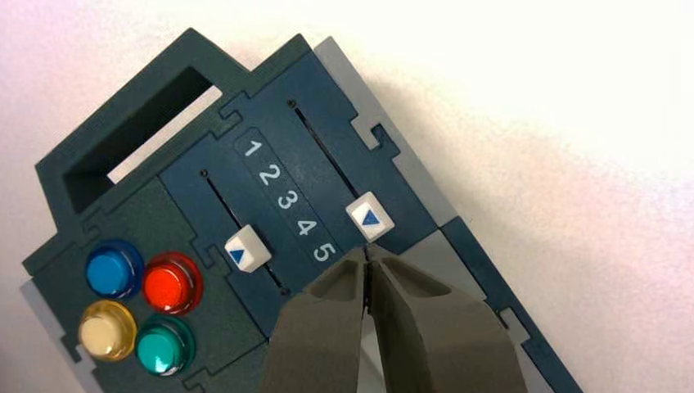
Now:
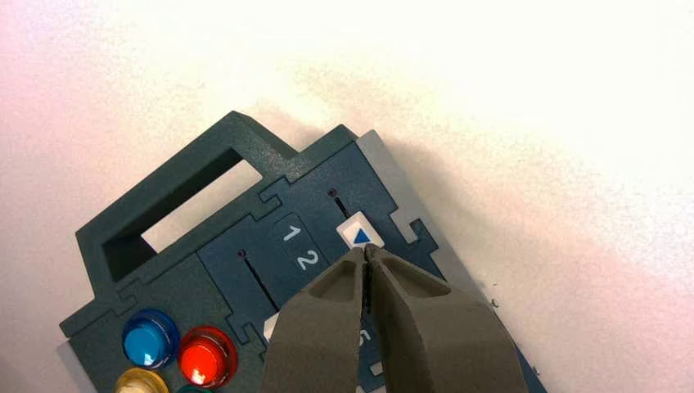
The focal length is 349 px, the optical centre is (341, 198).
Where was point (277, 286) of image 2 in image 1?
[241, 205]
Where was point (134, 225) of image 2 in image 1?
[95, 155]
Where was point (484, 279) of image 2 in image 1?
[461, 211]
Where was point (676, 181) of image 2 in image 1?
[644, 104]
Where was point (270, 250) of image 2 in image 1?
[232, 167]
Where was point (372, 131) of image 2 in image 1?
[330, 38]
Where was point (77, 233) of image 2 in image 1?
[37, 166]
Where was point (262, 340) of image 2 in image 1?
[227, 262]
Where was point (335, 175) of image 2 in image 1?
[295, 86]
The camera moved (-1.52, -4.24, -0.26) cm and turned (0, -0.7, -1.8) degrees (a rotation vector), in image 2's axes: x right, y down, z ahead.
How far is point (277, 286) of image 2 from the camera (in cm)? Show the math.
Same point in image 1: (241, 205)
Lens distortion: small
Corrected for the turn = (241, 205) rotated by (0, 0.7, 1.8) degrees = (245, 202)
Shift in y = 202 - 286 = -84 px
Pixels from centre = 202 - 198 = 4 px
Depth = (focal length * move down - pixels from centre * move ahead) / shift = (349 * (-4.24) - 4 * (-0.26)) / (-84) = (-1479.76 - (-1.04)) / (-84) = -1478.72 / (-84) = 17.6 cm
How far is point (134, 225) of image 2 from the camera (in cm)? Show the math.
Same point in image 1: (95, 155)
Lens distortion: small
Corrected for the turn = (95, 155) rotated by (0, 0.7, 1.8) degrees = (103, 148)
Shift in y = 148 - 225 = -77 px
Pixels from centre = 148 - 198 = -50 px
Depth = (focal length * move down - pixels from centre * move ahead) / shift = (349 * (-4.24) - (-50) * (-0.26)) / (-77) = (-1479.76 - 13) / (-77) = -1492.76 / (-77) = 19.4 cm
